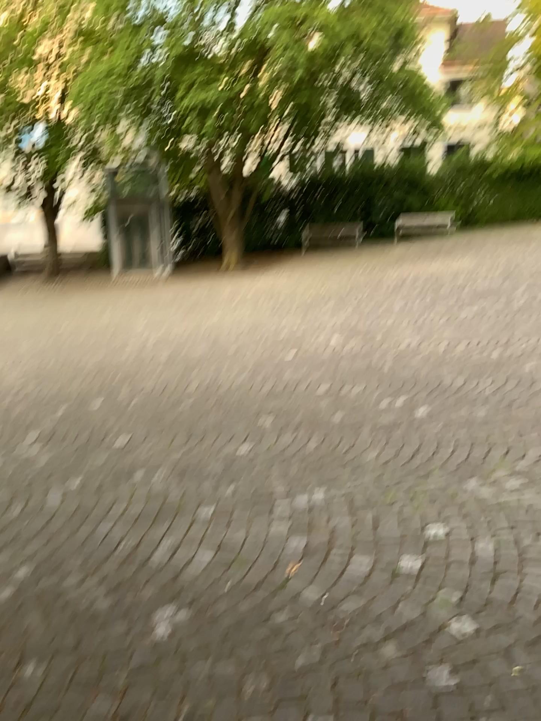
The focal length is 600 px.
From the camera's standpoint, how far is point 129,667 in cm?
226

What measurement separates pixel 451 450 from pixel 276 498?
122 cm

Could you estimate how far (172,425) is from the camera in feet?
15.9

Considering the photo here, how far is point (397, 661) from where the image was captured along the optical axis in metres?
2.15

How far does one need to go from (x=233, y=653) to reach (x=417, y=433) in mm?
2298

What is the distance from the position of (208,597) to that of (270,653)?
44 centimetres

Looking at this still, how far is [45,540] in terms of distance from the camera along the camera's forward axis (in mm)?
3197

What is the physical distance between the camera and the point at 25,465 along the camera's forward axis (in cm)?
428

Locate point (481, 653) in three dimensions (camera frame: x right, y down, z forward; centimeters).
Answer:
(75, 106, 215)

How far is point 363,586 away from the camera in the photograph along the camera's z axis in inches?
101

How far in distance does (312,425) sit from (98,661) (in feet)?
8.29

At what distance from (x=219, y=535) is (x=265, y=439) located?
1.33 meters

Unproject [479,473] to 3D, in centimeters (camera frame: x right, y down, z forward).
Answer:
(120, 67, 348)

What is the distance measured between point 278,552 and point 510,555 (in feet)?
3.44

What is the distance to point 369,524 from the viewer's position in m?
3.04

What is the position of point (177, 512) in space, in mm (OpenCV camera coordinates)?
(-525, 862, 3352)

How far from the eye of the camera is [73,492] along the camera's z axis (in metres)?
3.73

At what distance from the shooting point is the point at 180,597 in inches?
103
